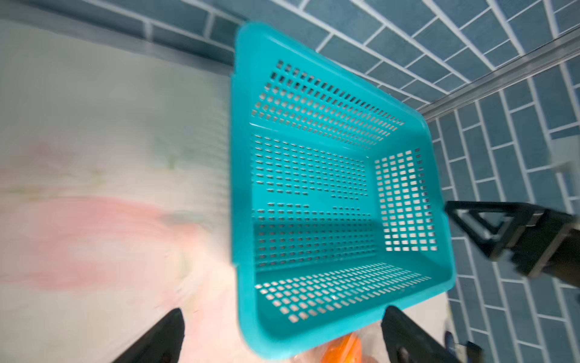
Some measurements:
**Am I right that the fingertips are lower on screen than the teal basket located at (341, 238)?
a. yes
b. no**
a

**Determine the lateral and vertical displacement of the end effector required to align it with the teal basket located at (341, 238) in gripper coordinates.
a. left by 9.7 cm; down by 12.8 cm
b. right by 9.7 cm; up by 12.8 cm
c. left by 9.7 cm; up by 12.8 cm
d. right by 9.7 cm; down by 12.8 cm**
d

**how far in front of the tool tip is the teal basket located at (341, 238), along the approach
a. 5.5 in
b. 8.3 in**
b

